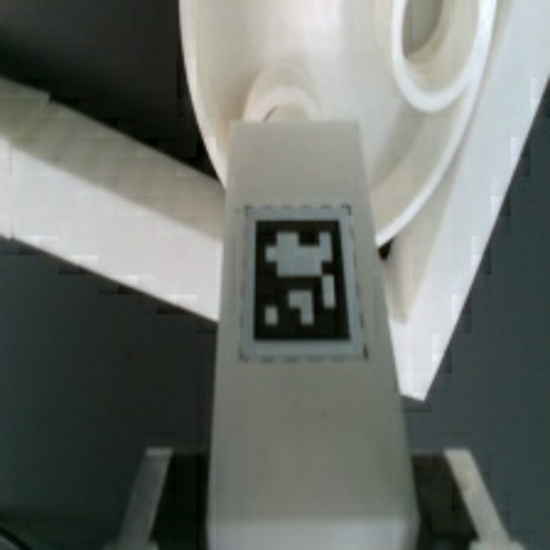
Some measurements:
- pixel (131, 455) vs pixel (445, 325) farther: Pixel (131, 455)
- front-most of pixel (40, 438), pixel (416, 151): Pixel (416, 151)
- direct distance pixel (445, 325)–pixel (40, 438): 0.20 m
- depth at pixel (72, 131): 0.15 m
